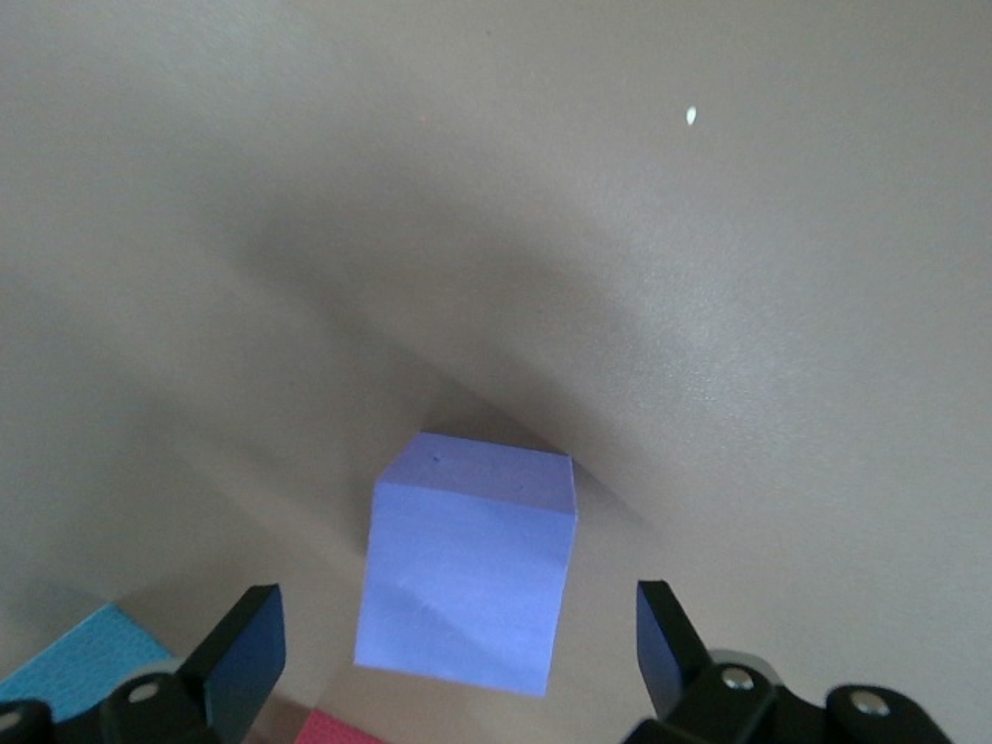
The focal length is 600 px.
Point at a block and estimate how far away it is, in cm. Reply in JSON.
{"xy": [473, 518], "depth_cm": 17.0}
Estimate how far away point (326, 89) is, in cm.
20.9
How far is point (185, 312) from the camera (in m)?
0.227
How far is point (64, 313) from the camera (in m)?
0.231
